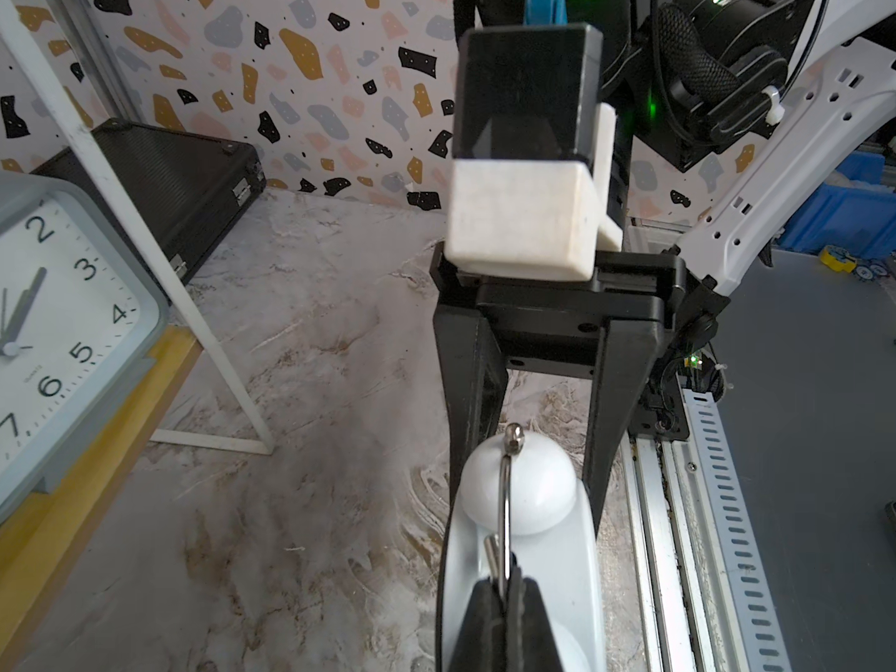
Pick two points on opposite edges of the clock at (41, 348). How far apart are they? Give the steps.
Real span: about 14.4 cm
Edge pixels: (41, 177), (41, 489)
Span in the image = 489 - 177 = 312 px
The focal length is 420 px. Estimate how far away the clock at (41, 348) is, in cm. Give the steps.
Depth = focal length * real span / span in the image = 420 * 14.4 / 312 = 19.4 cm
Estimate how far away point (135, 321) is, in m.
0.254
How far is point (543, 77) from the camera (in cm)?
8.6
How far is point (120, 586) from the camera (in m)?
0.328
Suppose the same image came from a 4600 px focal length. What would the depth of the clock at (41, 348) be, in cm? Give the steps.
Depth = focal length * real span / span in the image = 4600 * 14.4 / 312 = 212.3 cm
